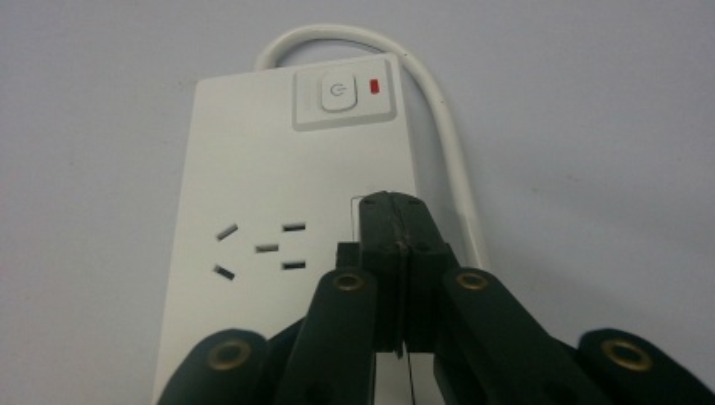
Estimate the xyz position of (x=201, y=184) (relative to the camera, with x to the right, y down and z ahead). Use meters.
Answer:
(-0.056, -0.006, 0.132)

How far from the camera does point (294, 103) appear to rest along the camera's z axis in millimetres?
139

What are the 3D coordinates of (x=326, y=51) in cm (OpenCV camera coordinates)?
(-1.5, -7.4, 18.1)

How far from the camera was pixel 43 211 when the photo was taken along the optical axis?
6.53 inches

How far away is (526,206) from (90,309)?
176 mm

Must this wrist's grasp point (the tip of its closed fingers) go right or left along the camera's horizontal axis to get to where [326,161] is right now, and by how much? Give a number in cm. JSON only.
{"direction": "left", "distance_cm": 2.0}

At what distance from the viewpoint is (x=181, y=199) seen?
131mm

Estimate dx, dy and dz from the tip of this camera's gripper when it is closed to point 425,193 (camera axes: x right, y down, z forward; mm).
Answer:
(19, -10, 34)

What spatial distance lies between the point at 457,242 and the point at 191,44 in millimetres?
172

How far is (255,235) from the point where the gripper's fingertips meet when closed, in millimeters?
44

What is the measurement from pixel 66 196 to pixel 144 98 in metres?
0.059

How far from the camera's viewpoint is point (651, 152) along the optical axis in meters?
0.141

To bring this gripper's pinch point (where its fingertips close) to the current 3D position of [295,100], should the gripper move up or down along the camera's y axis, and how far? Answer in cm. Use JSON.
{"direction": "up", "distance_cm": 4.5}

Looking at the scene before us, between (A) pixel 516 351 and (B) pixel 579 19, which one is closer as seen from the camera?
(A) pixel 516 351

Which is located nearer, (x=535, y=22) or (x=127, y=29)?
(x=535, y=22)

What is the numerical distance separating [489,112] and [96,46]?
8.51 inches

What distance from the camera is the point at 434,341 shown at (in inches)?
3.01

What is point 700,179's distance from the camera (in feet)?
0.443

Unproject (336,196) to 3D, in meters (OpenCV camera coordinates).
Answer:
(-0.007, -0.002, 0.123)

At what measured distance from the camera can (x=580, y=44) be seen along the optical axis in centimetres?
16.5

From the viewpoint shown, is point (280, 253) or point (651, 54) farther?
point (651, 54)

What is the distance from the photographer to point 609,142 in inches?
5.71

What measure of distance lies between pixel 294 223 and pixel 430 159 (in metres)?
0.064

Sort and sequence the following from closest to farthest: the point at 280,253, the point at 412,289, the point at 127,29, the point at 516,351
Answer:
the point at 516,351 → the point at 412,289 → the point at 280,253 → the point at 127,29

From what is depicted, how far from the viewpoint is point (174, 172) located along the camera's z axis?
0.165 meters

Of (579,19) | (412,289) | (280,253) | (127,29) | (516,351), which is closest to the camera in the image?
(516,351)
